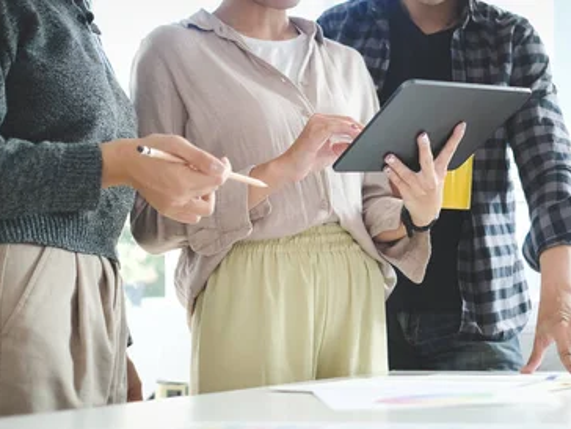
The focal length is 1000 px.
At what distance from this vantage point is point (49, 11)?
4.18ft

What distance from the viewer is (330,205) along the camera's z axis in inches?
59.7

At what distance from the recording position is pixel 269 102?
1533mm

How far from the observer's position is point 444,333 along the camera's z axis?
1.81 metres

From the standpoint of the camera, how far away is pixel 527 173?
1872mm

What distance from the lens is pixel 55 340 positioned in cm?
118

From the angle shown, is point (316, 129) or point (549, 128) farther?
point (549, 128)

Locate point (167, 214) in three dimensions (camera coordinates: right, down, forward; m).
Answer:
(-0.15, 0.00, 1.27)

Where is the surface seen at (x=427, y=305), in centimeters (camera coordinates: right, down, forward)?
(26, 17, 183)

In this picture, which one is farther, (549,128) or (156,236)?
(549,128)

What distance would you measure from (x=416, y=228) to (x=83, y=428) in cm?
83

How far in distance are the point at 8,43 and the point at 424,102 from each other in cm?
55

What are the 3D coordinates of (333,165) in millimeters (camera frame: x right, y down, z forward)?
(70, -71, 1466)

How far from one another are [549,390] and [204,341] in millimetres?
537

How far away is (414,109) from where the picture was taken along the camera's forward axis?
54.8 inches

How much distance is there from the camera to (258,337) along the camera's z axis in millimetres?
1423

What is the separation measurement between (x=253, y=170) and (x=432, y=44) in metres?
0.65

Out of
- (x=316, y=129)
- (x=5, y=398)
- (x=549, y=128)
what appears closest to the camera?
(x=5, y=398)

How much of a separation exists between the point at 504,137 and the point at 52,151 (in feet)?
3.34

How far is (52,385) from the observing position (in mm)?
1167

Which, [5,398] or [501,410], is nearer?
[501,410]

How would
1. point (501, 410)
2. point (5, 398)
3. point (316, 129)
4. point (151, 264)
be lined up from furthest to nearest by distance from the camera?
point (151, 264) → point (316, 129) → point (5, 398) → point (501, 410)

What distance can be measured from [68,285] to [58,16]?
343 mm
